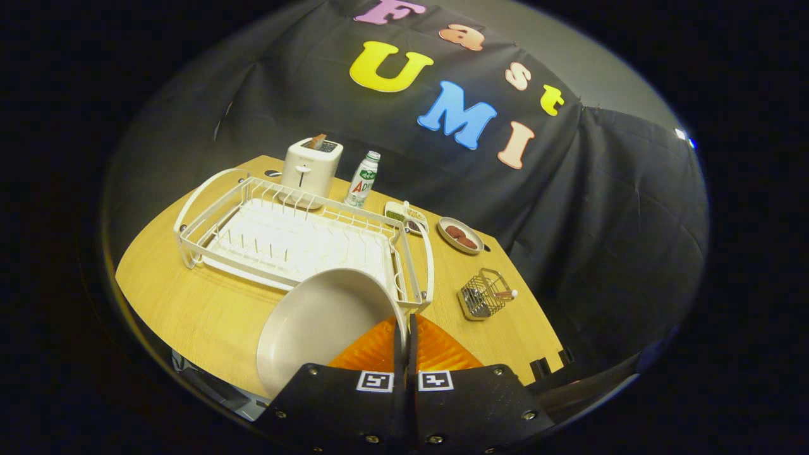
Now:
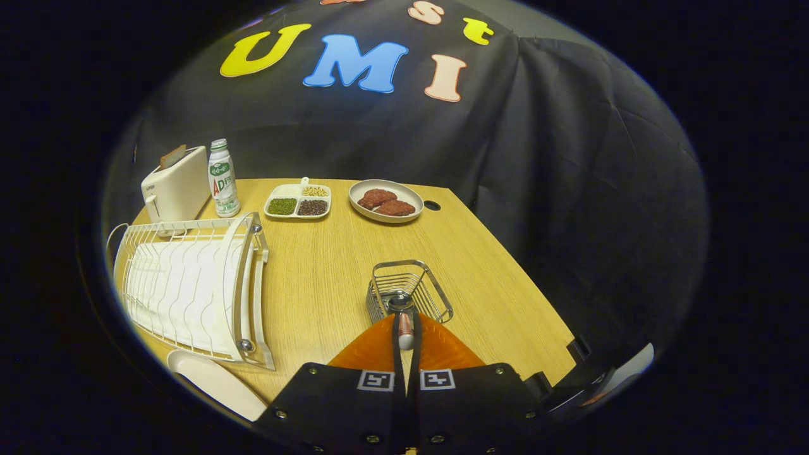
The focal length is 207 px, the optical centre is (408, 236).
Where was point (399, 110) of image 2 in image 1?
[475, 166]
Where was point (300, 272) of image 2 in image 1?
[414, 267]
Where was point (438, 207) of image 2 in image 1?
[489, 250]
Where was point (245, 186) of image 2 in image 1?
hidden
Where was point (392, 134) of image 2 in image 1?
[467, 186]
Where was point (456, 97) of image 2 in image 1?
[519, 165]
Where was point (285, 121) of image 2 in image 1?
[395, 149]
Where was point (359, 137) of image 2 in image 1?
[444, 181]
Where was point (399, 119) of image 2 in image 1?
[475, 176]
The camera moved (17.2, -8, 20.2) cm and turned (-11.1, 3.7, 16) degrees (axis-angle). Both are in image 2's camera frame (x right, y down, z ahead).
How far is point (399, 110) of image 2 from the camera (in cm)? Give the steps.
In image 1: (475, 166)
Lens distortion: too large to triangulate
Depth ≈ 62.2 cm
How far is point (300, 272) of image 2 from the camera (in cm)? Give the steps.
In image 1: (414, 267)
Lens distortion: too large to triangulate
Depth ≈ 30.9 cm
